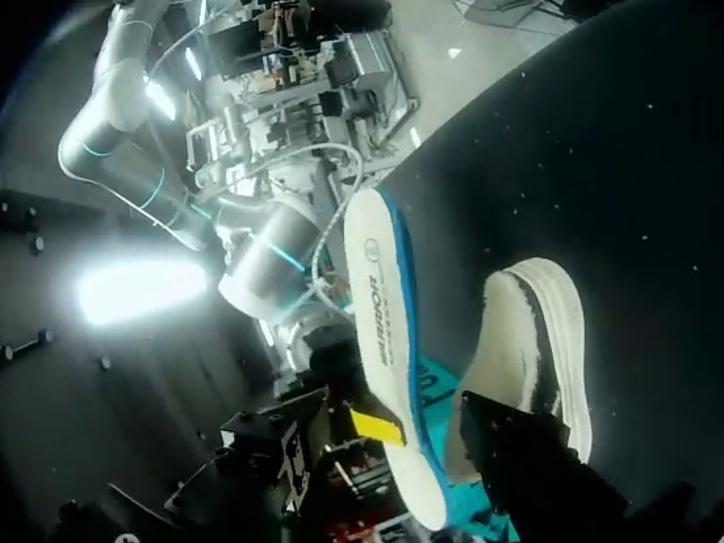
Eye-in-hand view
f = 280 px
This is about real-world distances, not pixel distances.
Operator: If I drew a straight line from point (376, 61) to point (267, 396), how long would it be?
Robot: 5963 millimetres.
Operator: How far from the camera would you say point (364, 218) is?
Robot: 131 millimetres.
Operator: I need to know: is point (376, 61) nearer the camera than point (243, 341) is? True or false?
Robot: True.
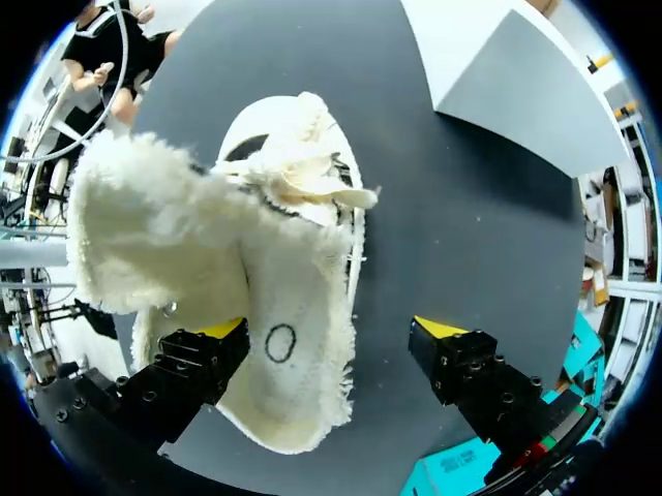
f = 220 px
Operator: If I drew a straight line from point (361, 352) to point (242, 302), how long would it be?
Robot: 98 millimetres.
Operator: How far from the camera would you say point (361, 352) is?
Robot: 158 millimetres.
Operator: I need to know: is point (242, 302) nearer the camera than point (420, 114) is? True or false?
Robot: True.
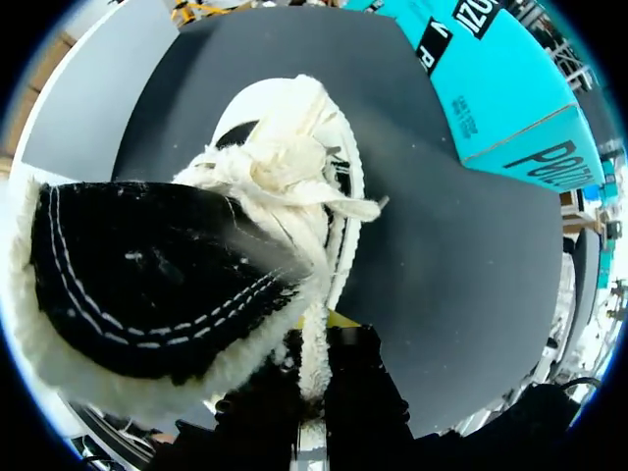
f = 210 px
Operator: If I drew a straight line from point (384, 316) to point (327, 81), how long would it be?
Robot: 228 millimetres.
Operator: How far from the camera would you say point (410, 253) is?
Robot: 163 millimetres.
